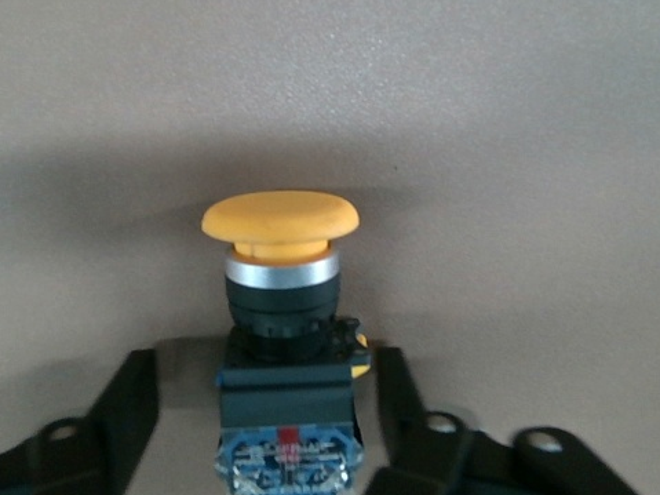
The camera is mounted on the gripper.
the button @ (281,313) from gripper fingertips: 0.040 m
